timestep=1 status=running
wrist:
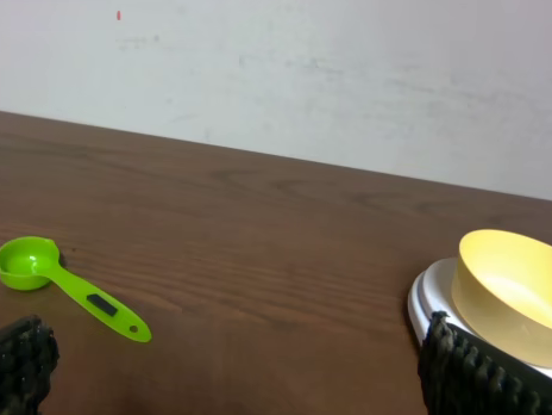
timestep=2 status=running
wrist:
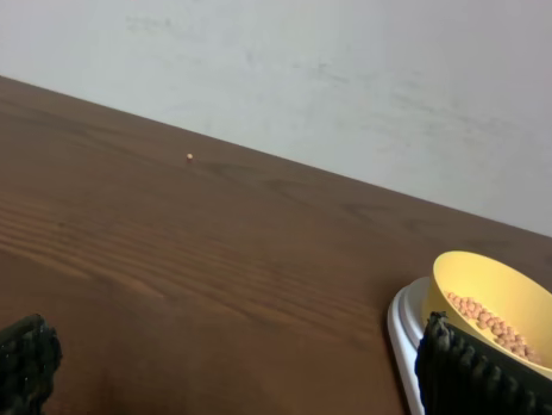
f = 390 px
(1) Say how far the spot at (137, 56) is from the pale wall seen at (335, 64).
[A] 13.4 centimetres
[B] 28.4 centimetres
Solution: [B] 28.4 centimetres
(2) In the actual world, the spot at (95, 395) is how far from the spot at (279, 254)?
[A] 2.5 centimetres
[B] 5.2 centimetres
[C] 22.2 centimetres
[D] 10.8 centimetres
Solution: [C] 22.2 centimetres
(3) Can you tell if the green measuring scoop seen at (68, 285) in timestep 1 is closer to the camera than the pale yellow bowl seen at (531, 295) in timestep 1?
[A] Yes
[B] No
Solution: [A] Yes
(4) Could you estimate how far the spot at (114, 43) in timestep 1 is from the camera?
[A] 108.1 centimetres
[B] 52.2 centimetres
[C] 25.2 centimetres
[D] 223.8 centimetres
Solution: [B] 52.2 centimetres
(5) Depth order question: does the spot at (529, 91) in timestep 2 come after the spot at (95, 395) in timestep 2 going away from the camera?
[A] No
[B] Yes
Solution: [B] Yes
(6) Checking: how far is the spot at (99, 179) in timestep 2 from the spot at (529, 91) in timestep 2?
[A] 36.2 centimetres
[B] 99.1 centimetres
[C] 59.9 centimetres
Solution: [C] 59.9 centimetres
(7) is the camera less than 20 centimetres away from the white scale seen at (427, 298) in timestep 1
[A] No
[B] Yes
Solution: [A] No
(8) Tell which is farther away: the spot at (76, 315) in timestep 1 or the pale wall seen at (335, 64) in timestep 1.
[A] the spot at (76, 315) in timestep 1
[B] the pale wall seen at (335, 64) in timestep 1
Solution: [B] the pale wall seen at (335, 64) in timestep 1
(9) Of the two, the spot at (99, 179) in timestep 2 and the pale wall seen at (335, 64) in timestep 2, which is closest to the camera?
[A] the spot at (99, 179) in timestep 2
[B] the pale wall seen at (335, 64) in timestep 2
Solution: [A] the spot at (99, 179) in timestep 2
